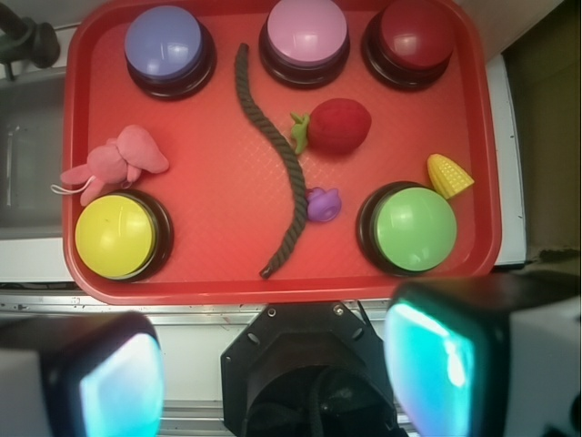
Q: Can you see the red button? (yes/no)
A: yes
Q: Locate the red tray and estimate the distance from the camera (inches).
A: <218, 182>, 11 inches
Q: Along the viewing direction, how far away is the spot at <119, 49>? No need to be exact.
A: Its depth is about 11 inches.
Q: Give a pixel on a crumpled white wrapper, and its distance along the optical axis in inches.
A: This image doesn't seem to have a crumpled white wrapper in it.
Q: Give the pixel coordinates of a small red plush strawberry.
A: <338, 126>
